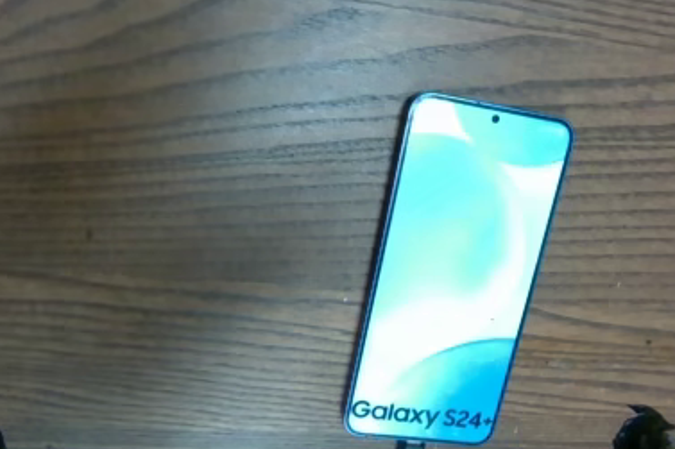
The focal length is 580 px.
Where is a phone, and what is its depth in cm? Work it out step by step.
Pixel: (482, 152)
Edges: (421, 441), (494, 105)
Apparent size = √((494 − 421)² + (441 − 105)²) = 344 px
Real size ≈ 15.7 cm
Depth = focal length × real size / apparent size = 580 × 15.7 / 344 = 26.5 cm
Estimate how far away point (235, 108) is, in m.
0.238
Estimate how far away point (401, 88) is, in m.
0.245
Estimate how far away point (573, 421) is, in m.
0.297
